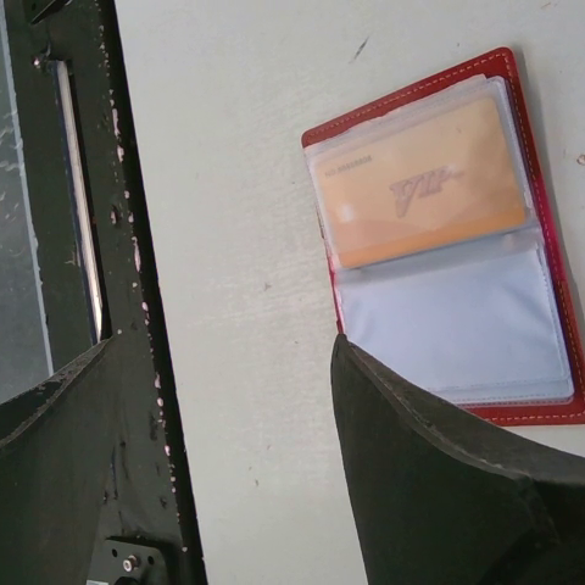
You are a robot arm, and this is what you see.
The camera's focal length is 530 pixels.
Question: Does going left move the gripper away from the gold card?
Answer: yes

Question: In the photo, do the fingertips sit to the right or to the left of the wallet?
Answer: left

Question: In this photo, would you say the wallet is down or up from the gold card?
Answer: down

